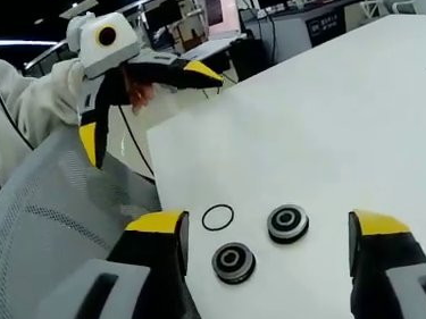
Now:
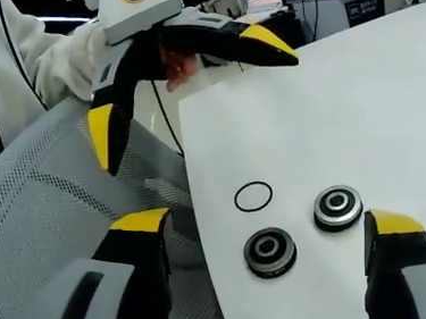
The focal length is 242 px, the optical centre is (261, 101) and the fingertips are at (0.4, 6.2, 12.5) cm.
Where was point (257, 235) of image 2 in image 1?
[221, 249]
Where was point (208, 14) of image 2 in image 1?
[161, 51]
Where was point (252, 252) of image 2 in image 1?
[219, 263]
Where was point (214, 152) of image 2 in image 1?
[182, 175]
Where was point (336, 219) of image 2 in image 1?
[286, 233]
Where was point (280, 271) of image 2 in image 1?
[243, 278]
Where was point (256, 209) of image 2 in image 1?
[220, 228]
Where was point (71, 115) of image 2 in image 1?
[55, 149]
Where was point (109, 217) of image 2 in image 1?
[96, 242]
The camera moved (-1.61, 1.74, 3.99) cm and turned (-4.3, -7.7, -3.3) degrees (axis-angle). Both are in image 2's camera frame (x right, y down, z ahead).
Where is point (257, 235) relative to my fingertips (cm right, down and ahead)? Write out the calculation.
Same point in image 1: (221, 249)
Lens distortion: too large to triangulate
Estimated depth ≈ 18.1 cm
Right of the camera ≈ -0.3 cm
Down from the camera ≈ 11.3 cm
Offset = (right, down, depth) − fingertips = (-0.3, 11.3, 18.1) − (0.4, 6.2, 12.5) = (-0.7, 5.1, 5.6) cm
Would the fingertips close on that exact spot? no
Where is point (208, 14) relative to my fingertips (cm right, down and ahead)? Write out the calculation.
Same point in image 1: (161, 51)
Lens distortion: too large to triangulate
Estimated depth ≈ 21.1 cm
Right of the camera ≈ -4.9 cm
Down from the camera ≈ -8.1 cm
Offset = (right, down, depth) − fingertips = (-4.9, -8.1, 21.1) − (0.4, 6.2, 12.5) = (-5.3, -14.3, 8.6) cm
Would the fingertips close on that exact spot? no
